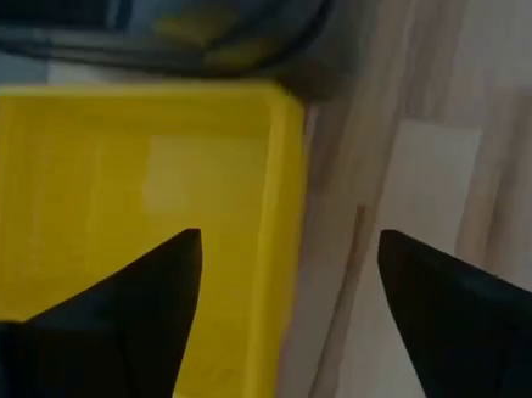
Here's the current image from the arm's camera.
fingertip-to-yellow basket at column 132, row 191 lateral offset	left by 9.2 cm
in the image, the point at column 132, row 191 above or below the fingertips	above
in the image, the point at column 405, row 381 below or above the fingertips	below
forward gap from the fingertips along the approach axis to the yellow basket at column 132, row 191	13.3 cm
